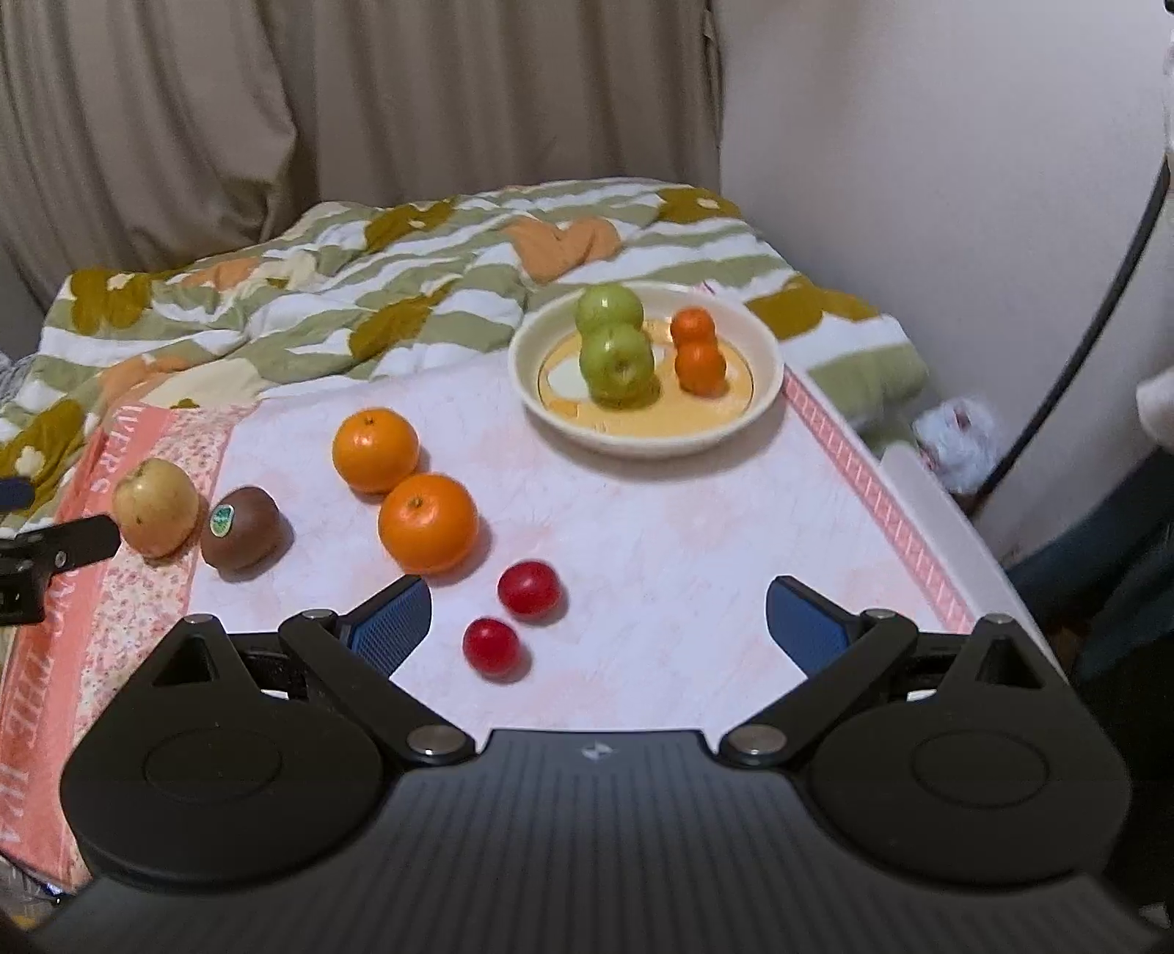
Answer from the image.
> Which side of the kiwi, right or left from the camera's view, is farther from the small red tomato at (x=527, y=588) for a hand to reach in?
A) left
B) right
A)
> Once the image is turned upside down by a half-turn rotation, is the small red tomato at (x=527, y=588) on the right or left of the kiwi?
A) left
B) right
A)
